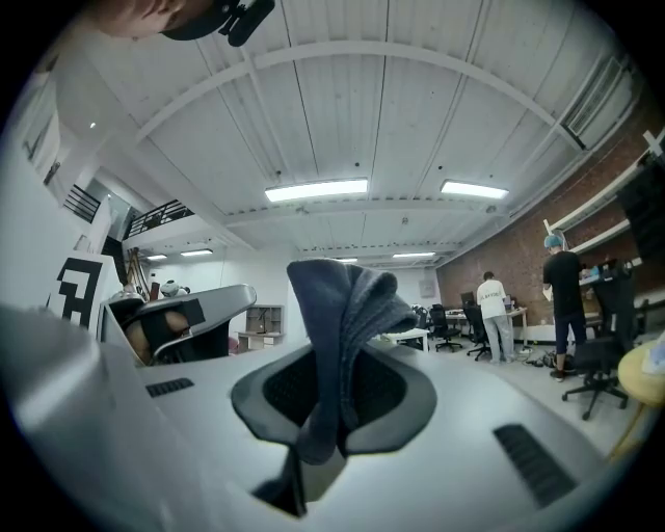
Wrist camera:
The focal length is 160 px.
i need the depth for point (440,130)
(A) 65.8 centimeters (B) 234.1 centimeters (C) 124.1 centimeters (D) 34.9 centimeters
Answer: C
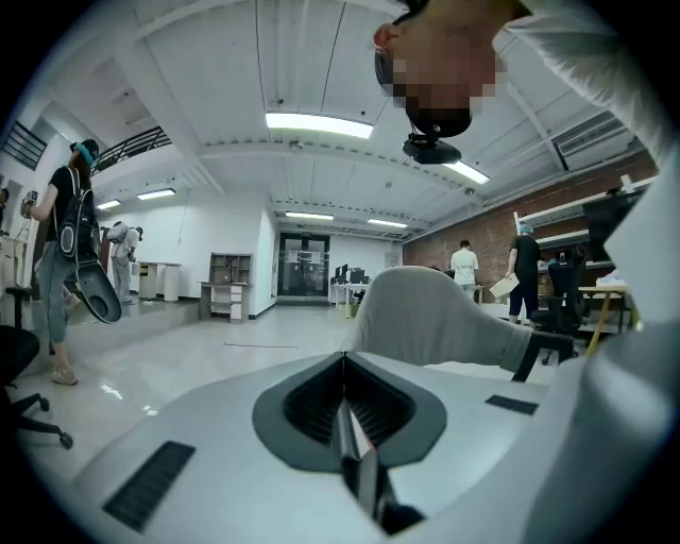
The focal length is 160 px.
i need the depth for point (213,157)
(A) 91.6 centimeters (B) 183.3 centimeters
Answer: B
